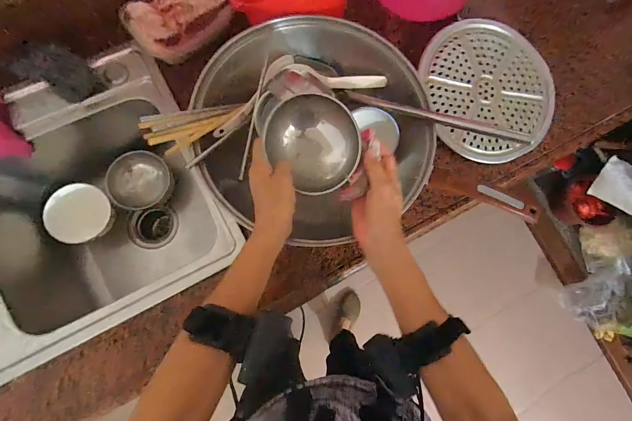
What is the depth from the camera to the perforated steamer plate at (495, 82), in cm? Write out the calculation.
Edges: (486, 19), (486, 164)
Real size parallel to the image plane ≈ 26.8 cm
Size in pixels = 164 − 19 = 145 px
Focal length ≈ 300 px
Distance from the camera = focal length × real size ÷ size in pixels = 300 × 26.8 ÷ 145 = 55.4 cm
